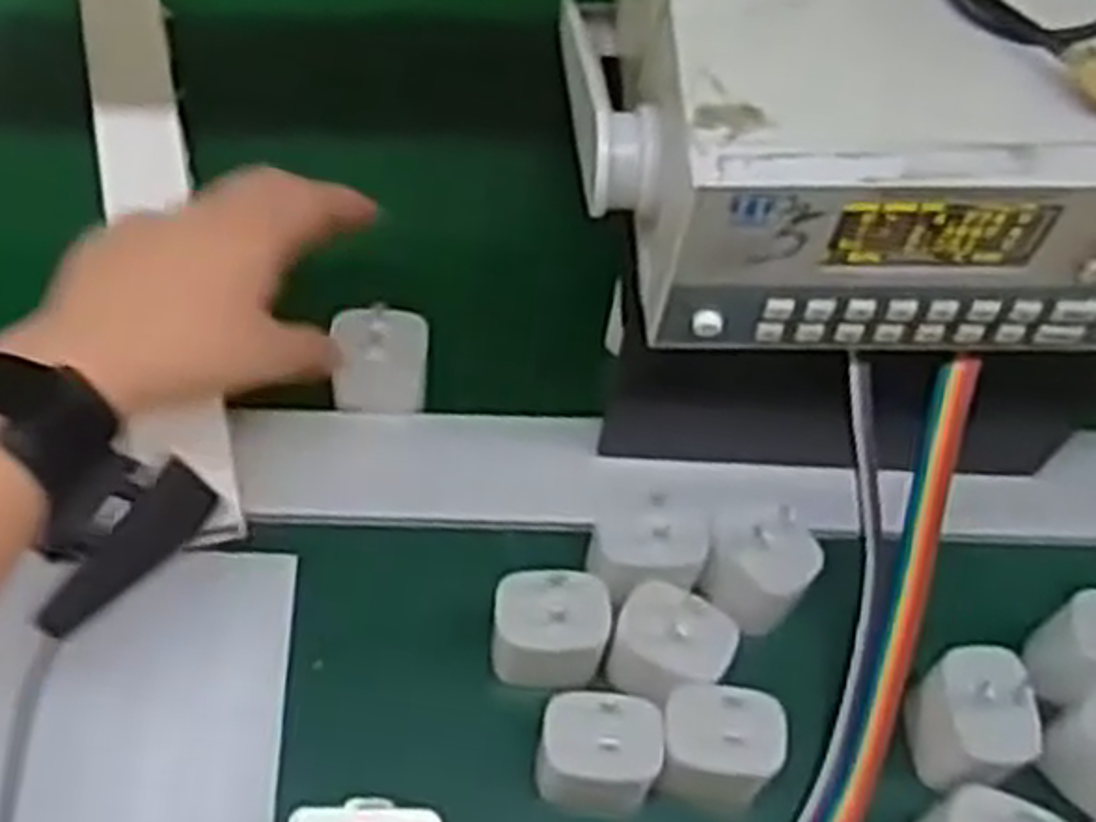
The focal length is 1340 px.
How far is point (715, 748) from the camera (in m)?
0.453
